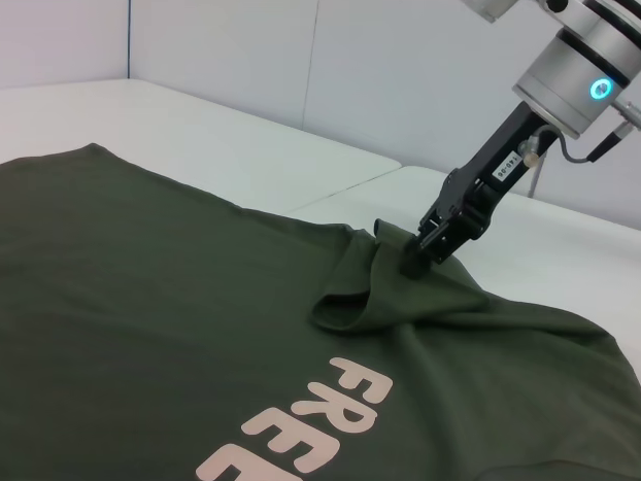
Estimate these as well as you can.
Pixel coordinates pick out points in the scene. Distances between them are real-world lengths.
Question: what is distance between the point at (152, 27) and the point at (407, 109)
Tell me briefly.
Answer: About 49.4 centimetres, straight-line.

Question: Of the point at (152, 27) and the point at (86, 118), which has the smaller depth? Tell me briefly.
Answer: The point at (86, 118) is closer.

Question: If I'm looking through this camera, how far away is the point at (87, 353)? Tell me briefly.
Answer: Maybe 39.7 centimetres.

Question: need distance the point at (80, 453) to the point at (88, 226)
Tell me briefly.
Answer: The distance is about 28.5 centimetres.

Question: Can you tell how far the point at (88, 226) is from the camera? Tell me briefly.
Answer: It's about 56.3 centimetres away.

